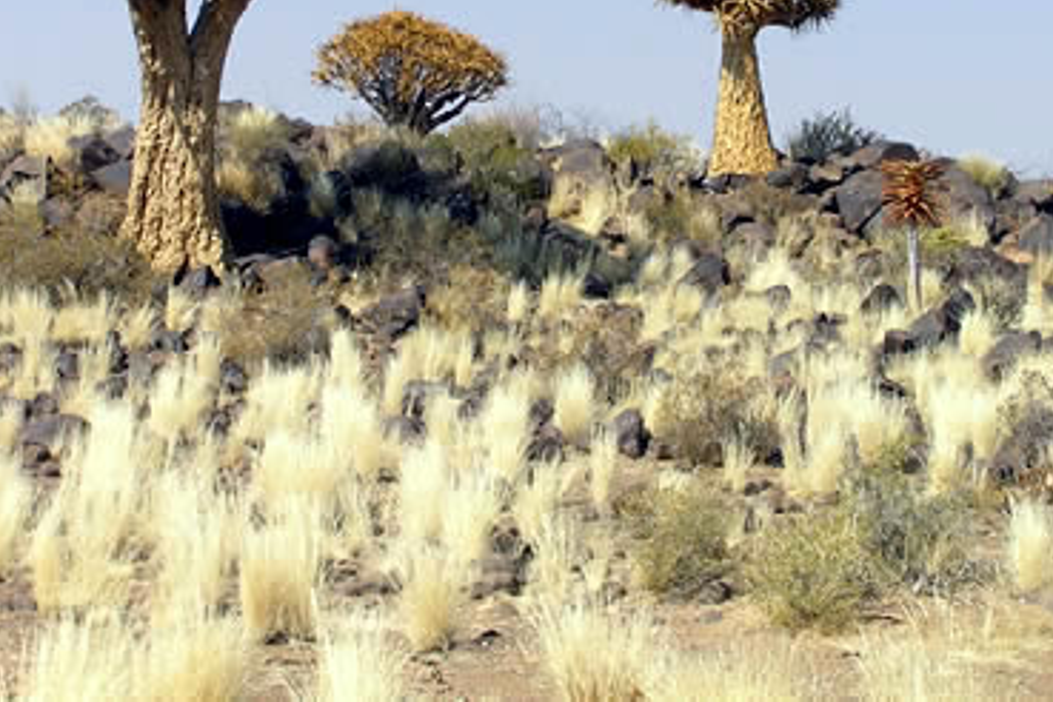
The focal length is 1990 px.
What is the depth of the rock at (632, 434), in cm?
1247.7
